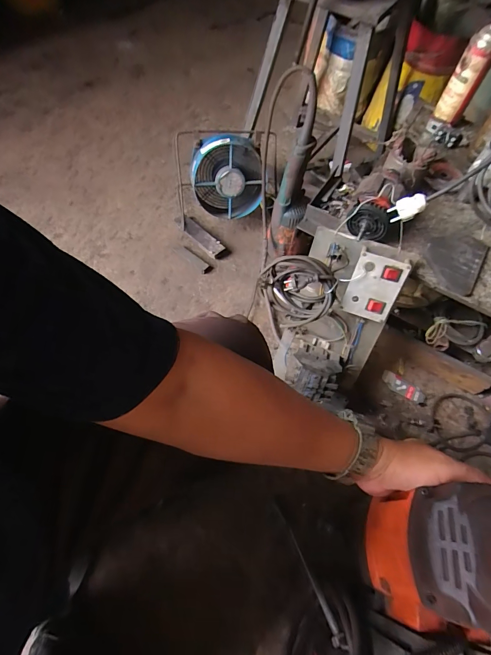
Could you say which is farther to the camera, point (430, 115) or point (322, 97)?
point (322, 97)

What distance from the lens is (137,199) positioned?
112.9 cm

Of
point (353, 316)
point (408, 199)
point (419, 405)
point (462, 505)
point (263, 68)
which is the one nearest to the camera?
point (462, 505)

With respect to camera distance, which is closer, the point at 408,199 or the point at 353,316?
the point at 408,199

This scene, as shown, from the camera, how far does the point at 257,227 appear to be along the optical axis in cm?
110.2

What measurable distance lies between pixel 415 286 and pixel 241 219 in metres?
0.54

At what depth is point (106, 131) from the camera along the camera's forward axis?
1253mm

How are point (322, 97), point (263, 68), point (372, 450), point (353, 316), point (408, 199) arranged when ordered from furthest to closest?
point (322, 97) → point (263, 68) → point (353, 316) → point (408, 199) → point (372, 450)

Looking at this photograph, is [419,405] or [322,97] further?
[322,97]

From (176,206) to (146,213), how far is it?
96 millimetres

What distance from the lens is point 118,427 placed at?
274mm

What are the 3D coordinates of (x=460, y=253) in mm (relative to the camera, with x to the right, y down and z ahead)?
(406, -140, 670)

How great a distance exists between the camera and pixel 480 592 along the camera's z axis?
27.8 centimetres

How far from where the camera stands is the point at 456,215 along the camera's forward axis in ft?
2.41

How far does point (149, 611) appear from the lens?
0.61 metres

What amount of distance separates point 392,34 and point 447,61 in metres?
0.18

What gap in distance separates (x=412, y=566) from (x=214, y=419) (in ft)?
0.78

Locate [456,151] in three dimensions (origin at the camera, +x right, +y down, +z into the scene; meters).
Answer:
(0.499, -0.416, 0.837)

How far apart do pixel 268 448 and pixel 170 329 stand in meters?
0.14

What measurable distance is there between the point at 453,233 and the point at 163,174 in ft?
2.88

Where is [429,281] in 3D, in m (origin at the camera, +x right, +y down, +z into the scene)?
(0.340, -0.086, 0.653)

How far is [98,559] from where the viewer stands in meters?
0.65

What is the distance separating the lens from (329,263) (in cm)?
67.3
